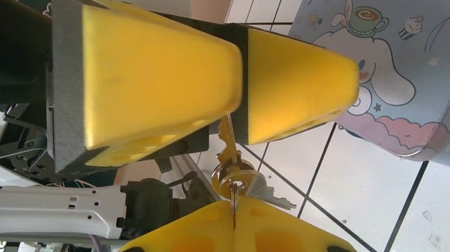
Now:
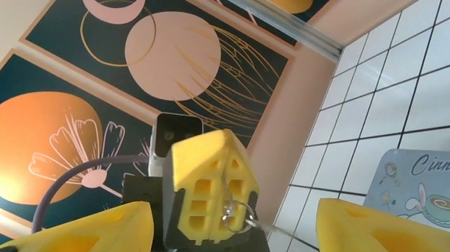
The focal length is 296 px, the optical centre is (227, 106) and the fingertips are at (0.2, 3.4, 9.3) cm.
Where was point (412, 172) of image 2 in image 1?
out of view
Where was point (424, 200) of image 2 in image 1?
[349, 14]
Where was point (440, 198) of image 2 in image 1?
[365, 9]
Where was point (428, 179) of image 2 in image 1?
out of view
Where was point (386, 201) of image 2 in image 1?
[312, 22]
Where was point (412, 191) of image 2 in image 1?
[339, 6]
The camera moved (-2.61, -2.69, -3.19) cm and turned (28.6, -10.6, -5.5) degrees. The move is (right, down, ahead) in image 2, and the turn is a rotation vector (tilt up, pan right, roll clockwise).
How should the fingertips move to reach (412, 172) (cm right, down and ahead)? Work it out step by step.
Same point in image 1: out of view, so can't triangulate
Depth ~ 27.6 cm
Right of the camera ~ 17.5 cm
Down from the camera ~ 6.2 cm
From the fingertips = (right, down, depth) - fingertips = (17.5, 6.2, 27.6) - (0.2, 3.4, 9.3) = (17.3, 2.8, 18.3) cm
If I closed now, would that point be between the fingertips? no
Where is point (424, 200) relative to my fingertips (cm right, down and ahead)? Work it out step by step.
Same point in image 1: (349, 14)
Lens distortion: small, but the parallax is too slight for a reliable depth
Depth ~ 25.0 cm
Right of the camera ~ 16.8 cm
Down from the camera ~ 8.1 cm
From the fingertips = (right, down, depth) - fingertips = (16.8, 8.1, 25.0) - (0.2, 3.4, 9.3) = (16.6, 4.7, 15.7) cm
If I closed now, would that point be between the fingertips? no
